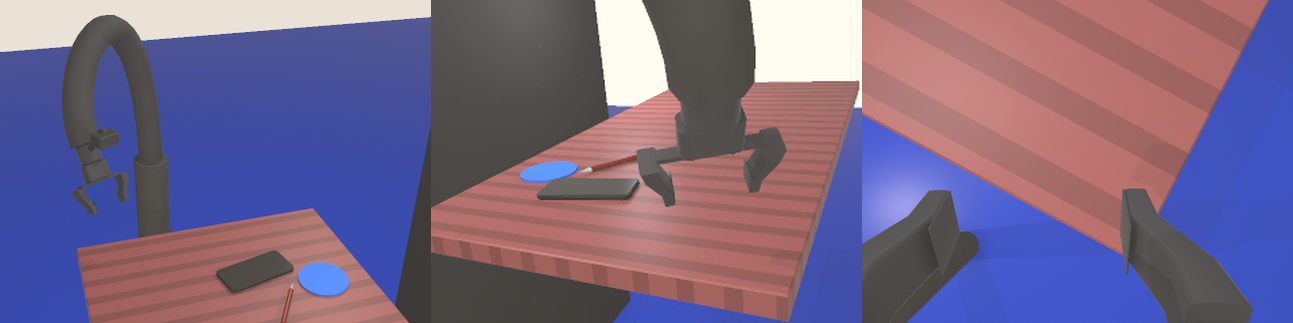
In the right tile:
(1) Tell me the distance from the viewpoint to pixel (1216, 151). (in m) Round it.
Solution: 1.18 metres
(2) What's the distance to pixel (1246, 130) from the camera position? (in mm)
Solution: 1184 millimetres
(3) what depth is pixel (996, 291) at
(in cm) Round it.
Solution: 113 centimetres
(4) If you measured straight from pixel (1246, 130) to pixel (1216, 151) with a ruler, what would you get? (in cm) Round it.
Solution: 13 centimetres
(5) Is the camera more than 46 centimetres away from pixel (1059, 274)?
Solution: yep
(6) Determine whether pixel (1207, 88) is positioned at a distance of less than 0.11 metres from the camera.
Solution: nope
